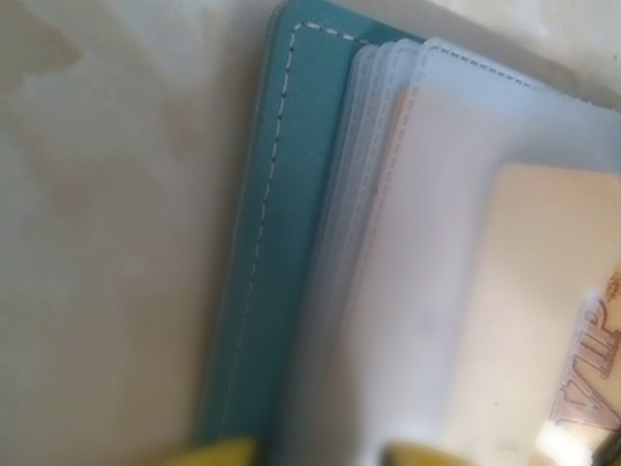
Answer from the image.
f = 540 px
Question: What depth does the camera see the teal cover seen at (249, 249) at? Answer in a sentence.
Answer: The teal cover seen at (249, 249) sits about 7.9 cm away.

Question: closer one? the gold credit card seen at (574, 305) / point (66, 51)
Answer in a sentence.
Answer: It looks like point (66, 51) is nearer.

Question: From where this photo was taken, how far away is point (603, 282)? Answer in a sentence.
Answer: The depth is 10.6 cm.

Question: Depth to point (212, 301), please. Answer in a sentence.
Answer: I'd say 8.4 cm.

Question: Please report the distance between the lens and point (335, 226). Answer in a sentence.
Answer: Point (335, 226) sits about 8.1 cm away.

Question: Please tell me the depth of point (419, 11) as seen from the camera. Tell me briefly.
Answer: Around 9.1 cm.

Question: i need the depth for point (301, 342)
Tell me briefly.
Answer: Close to 8.4 cm.

